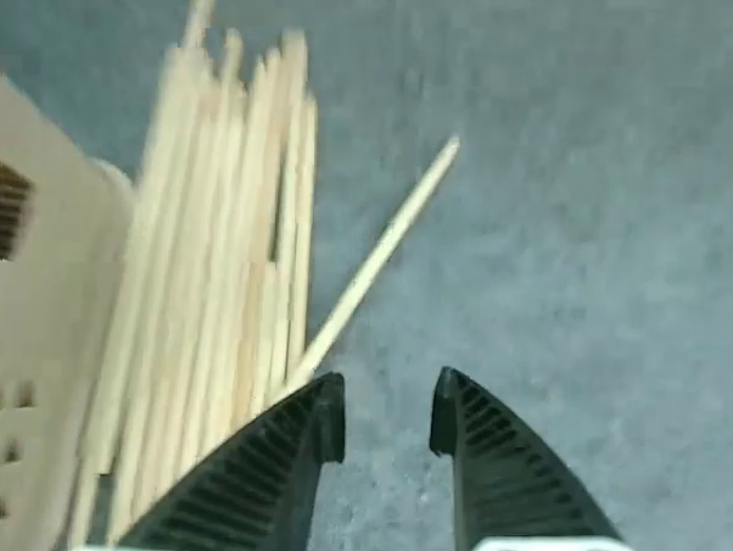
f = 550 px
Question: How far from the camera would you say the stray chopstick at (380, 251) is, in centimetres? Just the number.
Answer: 21.0

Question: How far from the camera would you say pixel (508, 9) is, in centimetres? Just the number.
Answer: 24.0

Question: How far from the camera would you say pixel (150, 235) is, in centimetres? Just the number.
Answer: 21.1

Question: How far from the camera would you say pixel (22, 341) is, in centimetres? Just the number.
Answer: 15.8

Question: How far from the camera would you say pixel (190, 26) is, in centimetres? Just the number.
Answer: 23.5

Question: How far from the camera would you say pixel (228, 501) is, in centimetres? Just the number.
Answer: 8.9

